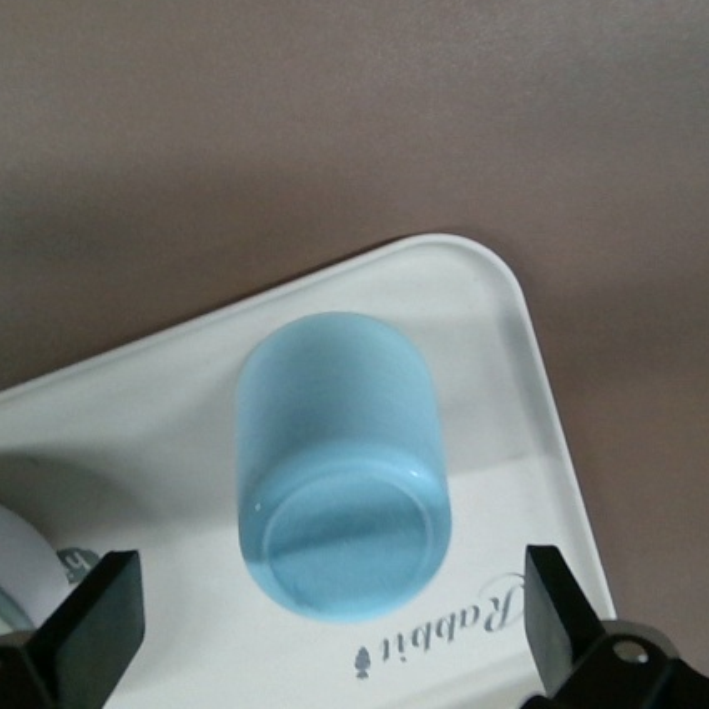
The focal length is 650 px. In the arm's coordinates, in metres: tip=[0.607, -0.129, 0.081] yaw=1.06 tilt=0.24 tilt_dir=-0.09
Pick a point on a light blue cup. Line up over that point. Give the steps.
Light blue cup: at (344, 501)
Going straight down, the gripper lands at: (335, 545)
Offset right in the picture ≈ 0.003 m
Offset up in the picture ≈ 0.013 m
Picture right, in the arm's axes = (cos(yaw), sin(yaw)) = (cos(1.06), sin(1.06)) = (0.489, 0.872)
Picture up, in the arm's axes = (-sin(yaw), cos(yaw)) = (-0.872, 0.489)
Move = offset right × picture right + offset up × picture up = 0.003 × (0.489, 0.872) + 0.013 × (-0.872, 0.489) = (-0.010, 0.009) m
New position = tip + move = (0.607, -0.129) + (-0.010, 0.009) = (0.597, -0.120) m
Distance to move = √((-0.010)² + 0.009²) = 0.013 m
Lined up already (within 0.02 m)? 0.013 < 0.02, so yes
